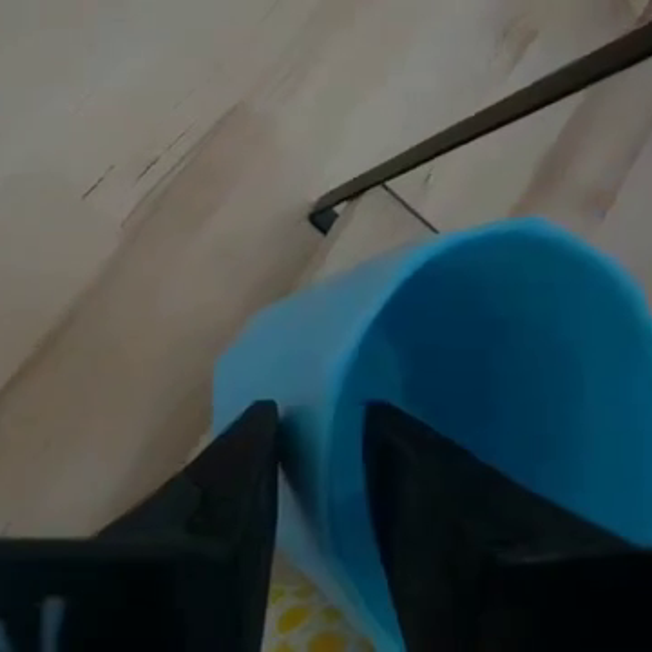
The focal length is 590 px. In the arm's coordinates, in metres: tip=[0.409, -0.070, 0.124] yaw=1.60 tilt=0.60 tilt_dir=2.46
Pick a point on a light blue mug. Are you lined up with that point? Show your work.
Light blue mug: at (486, 328)
Going straight down, the gripper lands at: (165, 409)
Error right in the picture ≈ 0.050 m
Error up in the picture ≈ 0.023 m
Picture right, in the arm's axes = (cos(yaw), sin(yaw)) = (cos(1.60), sin(1.60)) = (-0.029, 1.000)
Picture up, in the arm's axes = (-sin(yaw), cos(yaw)) = (-1.000, -0.029)
Move = error right · picture right + error up · picture up = 0.050 · (-0.029, 1.000) + 0.023 · (-1.000, -0.029) = (-0.024, 0.049) m
Goal = tip + move = (0.409, -0.070) + (-0.024, 0.049) = (0.385, -0.021) m
Distance to move = √((-0.024)² + 0.049²) = 0.055 m
Lined up (within 0.02 m)? 0.055 ≥ 0.02, so no
